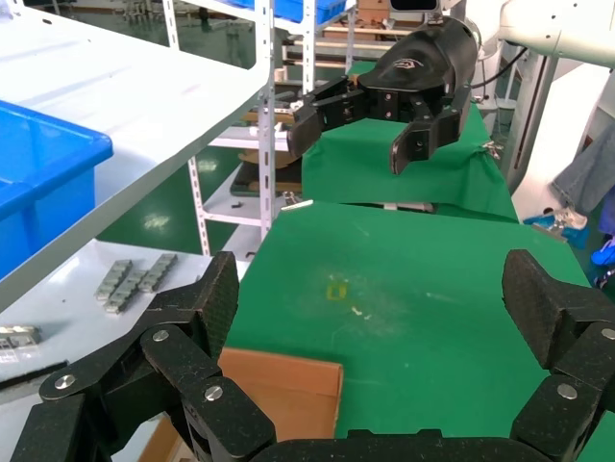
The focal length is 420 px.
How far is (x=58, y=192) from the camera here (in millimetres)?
314

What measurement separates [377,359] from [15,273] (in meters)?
0.433

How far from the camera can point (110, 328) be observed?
30.89 inches

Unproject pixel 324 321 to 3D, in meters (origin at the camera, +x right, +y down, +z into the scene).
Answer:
(0.027, 0.138, 0.633)

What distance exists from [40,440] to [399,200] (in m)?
1.401

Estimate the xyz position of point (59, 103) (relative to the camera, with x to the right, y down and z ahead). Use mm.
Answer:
(-305, -157, 539)

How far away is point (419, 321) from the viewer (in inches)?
24.84

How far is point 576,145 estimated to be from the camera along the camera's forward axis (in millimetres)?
1672

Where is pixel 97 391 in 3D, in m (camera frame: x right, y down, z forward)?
(-0.047, 0.036, 0.097)

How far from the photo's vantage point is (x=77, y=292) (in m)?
0.865

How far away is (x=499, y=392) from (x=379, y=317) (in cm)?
19.7

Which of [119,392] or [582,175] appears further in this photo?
[582,175]

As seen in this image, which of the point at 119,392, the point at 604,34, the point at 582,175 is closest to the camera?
the point at 119,392

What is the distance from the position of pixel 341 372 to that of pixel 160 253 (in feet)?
2.047

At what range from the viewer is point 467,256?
0.771 meters

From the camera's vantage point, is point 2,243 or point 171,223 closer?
point 2,243

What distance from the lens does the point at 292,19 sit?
4.376 ft

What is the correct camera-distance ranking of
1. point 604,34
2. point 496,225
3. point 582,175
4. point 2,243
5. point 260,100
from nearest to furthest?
point 2,243
point 604,34
point 260,100
point 496,225
point 582,175

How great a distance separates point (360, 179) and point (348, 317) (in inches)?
32.60

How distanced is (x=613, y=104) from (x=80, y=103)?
3.863 meters

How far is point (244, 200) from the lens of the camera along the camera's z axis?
1.894 m

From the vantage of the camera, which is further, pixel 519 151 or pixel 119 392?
pixel 519 151

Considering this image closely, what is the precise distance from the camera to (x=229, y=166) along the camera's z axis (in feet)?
9.879
